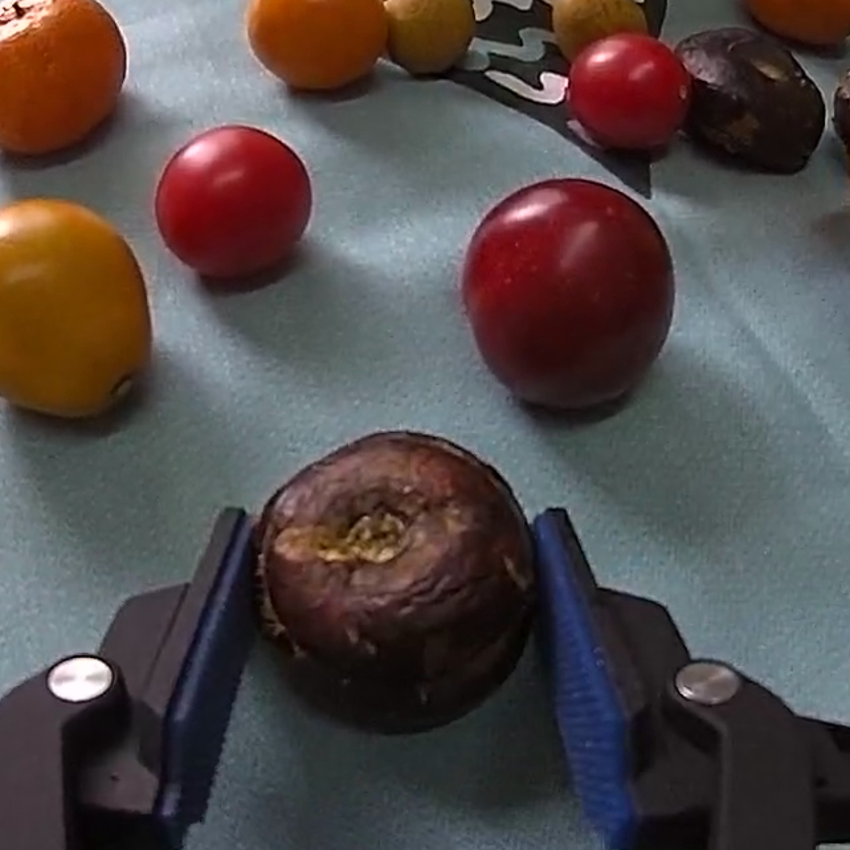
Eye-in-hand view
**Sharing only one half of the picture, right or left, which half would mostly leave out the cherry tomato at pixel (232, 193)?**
right

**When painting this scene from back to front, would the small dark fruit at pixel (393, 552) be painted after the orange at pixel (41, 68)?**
yes

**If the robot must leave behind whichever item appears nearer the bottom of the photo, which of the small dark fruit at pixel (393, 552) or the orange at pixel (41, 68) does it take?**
the orange

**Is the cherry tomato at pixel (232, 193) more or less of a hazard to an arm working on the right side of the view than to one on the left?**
less

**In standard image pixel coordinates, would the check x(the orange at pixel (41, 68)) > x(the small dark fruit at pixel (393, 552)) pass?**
no

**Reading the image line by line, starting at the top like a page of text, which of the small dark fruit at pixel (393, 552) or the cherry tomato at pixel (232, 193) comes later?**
the small dark fruit

